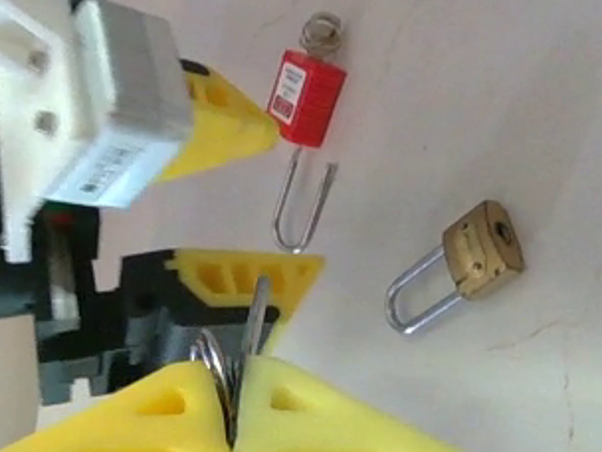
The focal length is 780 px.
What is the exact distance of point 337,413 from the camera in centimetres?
8.1

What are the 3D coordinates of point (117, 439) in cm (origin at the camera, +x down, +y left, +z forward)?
(2.0, 1.7, 7.4)

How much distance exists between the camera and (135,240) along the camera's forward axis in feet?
2.149

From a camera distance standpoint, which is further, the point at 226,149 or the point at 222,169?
the point at 222,169

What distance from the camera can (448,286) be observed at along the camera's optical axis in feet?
1.085

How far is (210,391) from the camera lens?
0.084 m

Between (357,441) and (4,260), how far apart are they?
18.1cm

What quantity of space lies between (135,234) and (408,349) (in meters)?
0.366

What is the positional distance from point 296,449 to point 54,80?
0.135 meters

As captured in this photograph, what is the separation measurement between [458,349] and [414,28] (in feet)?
0.494

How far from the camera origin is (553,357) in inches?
11.11

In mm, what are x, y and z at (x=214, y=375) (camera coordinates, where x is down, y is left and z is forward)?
(16, 10, 88)

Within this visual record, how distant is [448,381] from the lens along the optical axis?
322 mm

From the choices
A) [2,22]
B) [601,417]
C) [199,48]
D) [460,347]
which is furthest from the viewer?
[199,48]

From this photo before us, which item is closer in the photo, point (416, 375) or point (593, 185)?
point (593, 185)

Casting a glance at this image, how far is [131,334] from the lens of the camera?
0.228 meters

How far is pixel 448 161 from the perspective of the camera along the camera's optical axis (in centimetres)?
34.0

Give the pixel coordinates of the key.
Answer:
(256,316)
